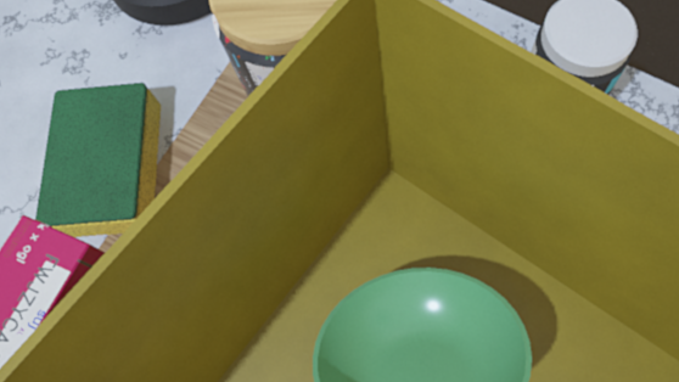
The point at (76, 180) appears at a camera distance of 45.0 centimetres.
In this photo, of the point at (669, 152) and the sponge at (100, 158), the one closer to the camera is the point at (669, 152).
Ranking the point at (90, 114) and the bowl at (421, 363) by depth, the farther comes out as the point at (90, 114).
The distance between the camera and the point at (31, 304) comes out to 26.2 centimetres.
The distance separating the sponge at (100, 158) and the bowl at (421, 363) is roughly 27.9 centimetres.
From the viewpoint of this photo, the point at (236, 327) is 38.5 centimetres away.
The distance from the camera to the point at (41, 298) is 26.2 centimetres.
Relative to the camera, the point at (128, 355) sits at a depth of 28.2 centimetres.
